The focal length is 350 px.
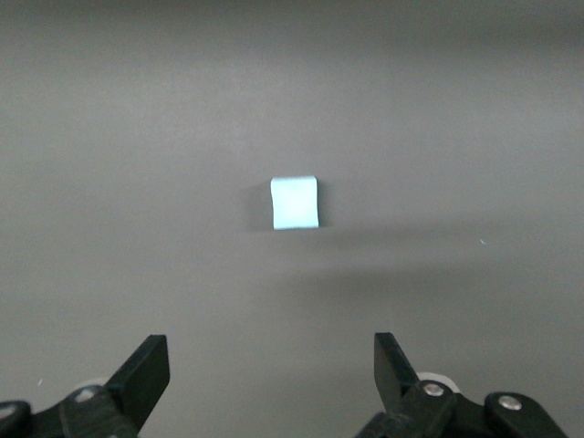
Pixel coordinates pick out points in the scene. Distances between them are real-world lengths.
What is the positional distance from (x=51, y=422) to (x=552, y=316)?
2.156 ft

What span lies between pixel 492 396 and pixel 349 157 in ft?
1.409

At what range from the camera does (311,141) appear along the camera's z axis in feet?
1.643

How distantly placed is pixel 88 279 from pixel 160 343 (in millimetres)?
476

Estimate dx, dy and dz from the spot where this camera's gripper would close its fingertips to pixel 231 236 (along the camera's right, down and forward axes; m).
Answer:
(-0.084, -0.042, 0.362)

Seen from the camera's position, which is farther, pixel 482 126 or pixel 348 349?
pixel 348 349

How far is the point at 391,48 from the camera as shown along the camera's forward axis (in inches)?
18.82

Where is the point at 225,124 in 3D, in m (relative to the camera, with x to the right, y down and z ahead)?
(-0.097, -0.138, 0.497)

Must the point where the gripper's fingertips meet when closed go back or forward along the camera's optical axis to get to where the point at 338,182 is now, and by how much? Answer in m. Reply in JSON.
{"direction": "forward", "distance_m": 0.347}

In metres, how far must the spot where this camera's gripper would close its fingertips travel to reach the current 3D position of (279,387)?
0.455

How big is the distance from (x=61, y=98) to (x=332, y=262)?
451mm

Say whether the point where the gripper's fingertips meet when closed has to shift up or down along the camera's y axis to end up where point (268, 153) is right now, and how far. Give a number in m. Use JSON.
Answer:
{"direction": "up", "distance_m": 0.161}

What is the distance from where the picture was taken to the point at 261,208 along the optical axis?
1.700 feet

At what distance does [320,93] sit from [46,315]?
536mm

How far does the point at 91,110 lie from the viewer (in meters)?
0.493

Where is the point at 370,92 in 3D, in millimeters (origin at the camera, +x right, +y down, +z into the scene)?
(105, -181, 488)

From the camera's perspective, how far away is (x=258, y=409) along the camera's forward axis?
1.897 feet

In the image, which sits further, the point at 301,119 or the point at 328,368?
the point at 328,368

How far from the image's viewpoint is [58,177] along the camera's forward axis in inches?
20.05

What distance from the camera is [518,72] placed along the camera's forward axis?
483mm

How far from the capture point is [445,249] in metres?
0.529

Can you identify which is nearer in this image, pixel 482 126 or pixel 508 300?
pixel 482 126

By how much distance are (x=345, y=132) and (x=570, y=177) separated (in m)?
0.336

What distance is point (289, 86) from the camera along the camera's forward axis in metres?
0.487

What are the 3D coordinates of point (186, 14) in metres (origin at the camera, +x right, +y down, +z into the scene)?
(-0.145, -0.280, 0.470)
